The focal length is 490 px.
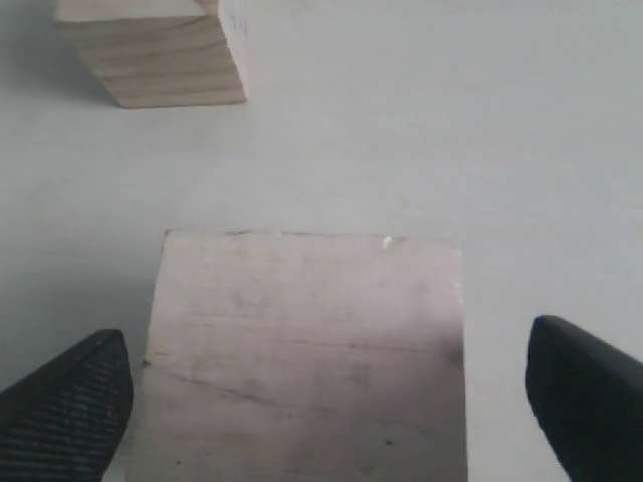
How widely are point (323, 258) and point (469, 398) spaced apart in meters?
0.102

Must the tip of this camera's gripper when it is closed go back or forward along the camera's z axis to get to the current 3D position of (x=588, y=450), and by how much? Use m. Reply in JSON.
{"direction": "back", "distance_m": 0.023}

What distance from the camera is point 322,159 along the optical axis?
0.229 meters

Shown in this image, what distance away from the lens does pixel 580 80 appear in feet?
0.768

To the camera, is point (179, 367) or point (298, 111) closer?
point (179, 367)

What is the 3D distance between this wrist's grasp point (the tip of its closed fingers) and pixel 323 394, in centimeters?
1.2

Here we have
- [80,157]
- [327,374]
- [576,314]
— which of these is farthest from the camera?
[80,157]

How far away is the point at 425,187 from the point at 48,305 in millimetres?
172

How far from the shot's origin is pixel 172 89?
0.733 feet

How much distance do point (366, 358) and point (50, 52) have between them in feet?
0.751

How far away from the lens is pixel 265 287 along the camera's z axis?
0.447ft

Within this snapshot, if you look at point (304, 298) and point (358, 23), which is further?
point (358, 23)

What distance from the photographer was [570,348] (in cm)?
10.1

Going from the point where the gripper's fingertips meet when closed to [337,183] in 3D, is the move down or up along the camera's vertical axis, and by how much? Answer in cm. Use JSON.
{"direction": "up", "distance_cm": 5.1}

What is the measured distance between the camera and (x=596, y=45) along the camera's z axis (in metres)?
0.239

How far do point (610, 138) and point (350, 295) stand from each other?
0.163 m

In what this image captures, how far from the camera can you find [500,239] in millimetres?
214

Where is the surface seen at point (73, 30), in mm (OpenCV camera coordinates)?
(-92, -72, 187)

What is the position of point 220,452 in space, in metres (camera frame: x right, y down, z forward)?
(-0.025, 0.058, 0.125)

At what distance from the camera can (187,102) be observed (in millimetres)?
236

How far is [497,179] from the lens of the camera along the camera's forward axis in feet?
0.729

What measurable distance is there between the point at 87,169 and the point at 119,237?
0.038 metres

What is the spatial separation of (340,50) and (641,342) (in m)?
0.184

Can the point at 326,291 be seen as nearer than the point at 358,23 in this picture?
Yes

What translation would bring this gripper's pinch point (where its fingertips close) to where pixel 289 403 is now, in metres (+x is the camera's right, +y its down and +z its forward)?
(-0.009, 0.013, 0.007)

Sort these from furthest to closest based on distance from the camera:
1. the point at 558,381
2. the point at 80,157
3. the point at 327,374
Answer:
the point at 80,157 > the point at 327,374 > the point at 558,381

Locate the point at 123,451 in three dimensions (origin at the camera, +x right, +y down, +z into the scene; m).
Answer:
(-0.078, 0.091, 0.197)
